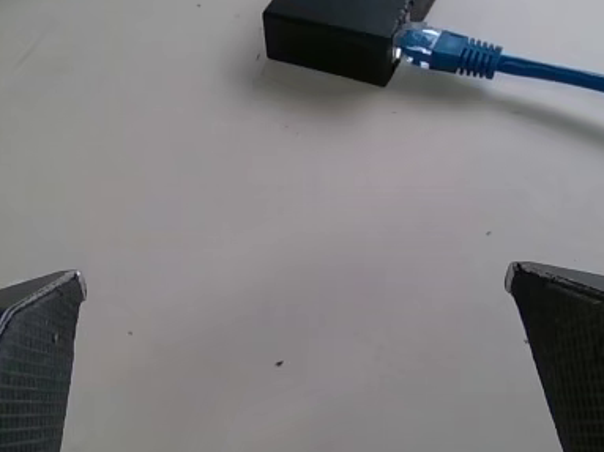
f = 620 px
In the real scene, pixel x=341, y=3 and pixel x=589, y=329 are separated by sixteen centimetres, point to point.
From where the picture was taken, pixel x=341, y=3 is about twenty-one centimetres away.
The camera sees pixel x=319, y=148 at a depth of twenty centimetres.
